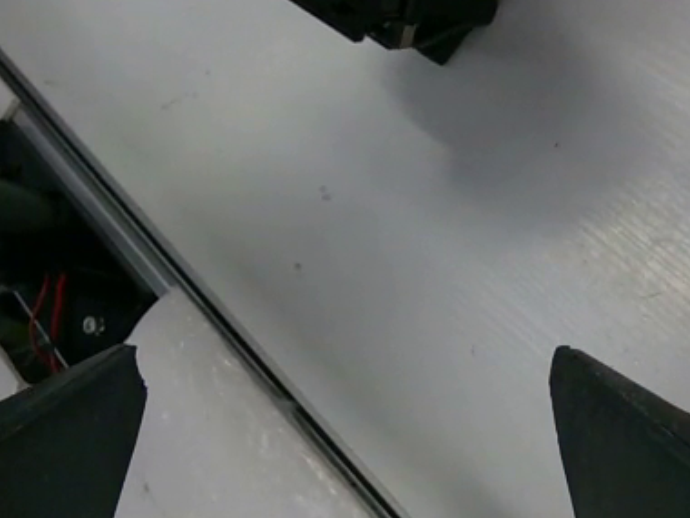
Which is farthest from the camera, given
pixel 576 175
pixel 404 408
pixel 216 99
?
pixel 216 99

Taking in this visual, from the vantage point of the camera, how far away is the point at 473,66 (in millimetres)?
344

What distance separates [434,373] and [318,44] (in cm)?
19.0

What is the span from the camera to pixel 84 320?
17.09 inches

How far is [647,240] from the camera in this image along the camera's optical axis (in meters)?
0.292

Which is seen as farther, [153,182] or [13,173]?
[13,173]

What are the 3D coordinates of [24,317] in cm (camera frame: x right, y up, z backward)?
(-20.8, -3.8, -46.8)

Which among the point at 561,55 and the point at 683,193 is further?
the point at 561,55

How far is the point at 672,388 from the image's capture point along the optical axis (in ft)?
0.910

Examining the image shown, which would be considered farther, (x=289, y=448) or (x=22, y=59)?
(x=22, y=59)

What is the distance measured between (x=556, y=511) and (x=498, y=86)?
0.633ft

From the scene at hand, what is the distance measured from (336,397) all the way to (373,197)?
0.330 feet

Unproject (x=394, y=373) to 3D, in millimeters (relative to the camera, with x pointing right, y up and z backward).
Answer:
(24, -54, -337)

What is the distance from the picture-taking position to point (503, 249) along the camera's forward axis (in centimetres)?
32.1

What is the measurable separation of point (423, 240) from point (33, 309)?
265 mm

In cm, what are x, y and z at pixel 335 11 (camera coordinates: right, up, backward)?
(-0.4, 9.7, -28.2)

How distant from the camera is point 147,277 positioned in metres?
0.417

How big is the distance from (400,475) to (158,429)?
0.474 ft

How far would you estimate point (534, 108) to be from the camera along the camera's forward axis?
1.068ft

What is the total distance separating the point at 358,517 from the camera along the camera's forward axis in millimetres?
328

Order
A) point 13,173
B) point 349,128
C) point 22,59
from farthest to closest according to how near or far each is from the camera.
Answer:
point 22,59
point 13,173
point 349,128

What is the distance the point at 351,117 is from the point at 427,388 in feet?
0.476

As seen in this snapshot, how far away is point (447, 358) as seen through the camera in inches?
12.82
